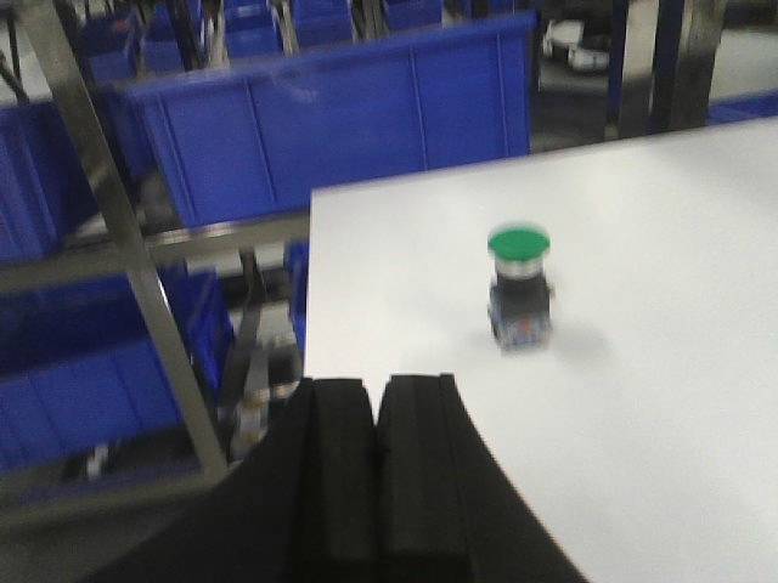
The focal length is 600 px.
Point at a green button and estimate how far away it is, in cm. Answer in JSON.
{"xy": [517, 243], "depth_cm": 37.0}
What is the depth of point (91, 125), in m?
0.677
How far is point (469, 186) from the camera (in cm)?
61.4
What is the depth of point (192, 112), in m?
0.684
